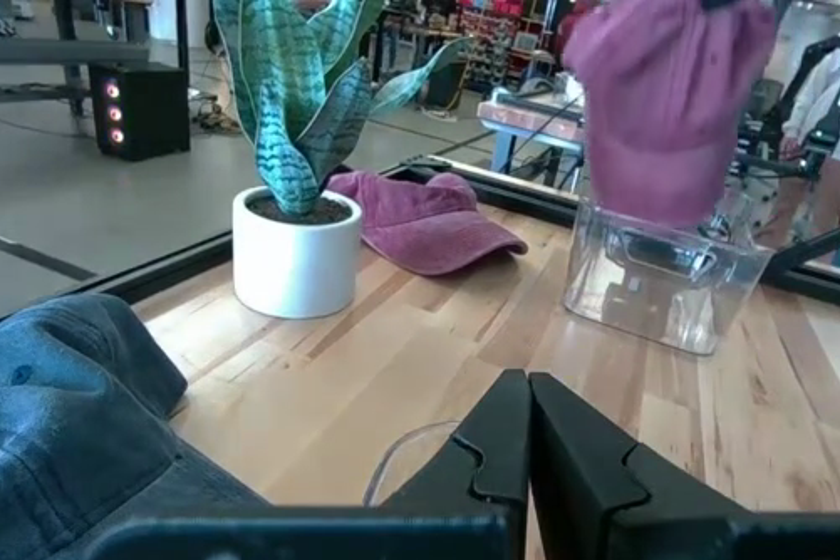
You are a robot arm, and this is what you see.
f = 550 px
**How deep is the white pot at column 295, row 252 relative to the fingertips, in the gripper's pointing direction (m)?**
0.286 m

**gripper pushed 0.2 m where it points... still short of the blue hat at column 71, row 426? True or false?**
False

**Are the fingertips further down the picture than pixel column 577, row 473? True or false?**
False

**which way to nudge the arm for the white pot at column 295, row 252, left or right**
Left

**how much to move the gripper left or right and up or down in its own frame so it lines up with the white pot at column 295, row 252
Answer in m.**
Left 0.150 m, down 0.041 m

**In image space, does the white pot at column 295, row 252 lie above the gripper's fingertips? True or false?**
True

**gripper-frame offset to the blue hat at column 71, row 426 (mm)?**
Left 170 mm, down 58 mm, forward 80 mm

